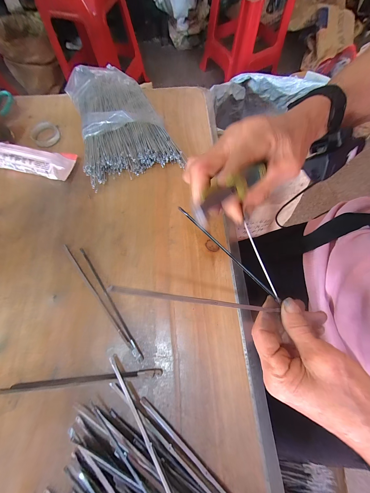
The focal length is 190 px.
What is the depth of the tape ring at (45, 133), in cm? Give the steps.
Edges: (30, 134), (60, 134)
Real size: about 5.2 cm
Size in pixels = 60 - 30 = 30 px
Depth = focal length * real size / size in pixels = 190 * 5.2 / 30 = 32.9 cm
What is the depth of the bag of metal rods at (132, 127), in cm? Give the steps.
Edges: (108, 64), (137, 174)
Real size: about 19.5 cm
Size in pixels = sqrt((137 - 108)^2 + (174 - 64)^2) = 114 px
Depth = focal length * real size / size in pixels = 190 * 19.5 / 114 = 32.5 cm
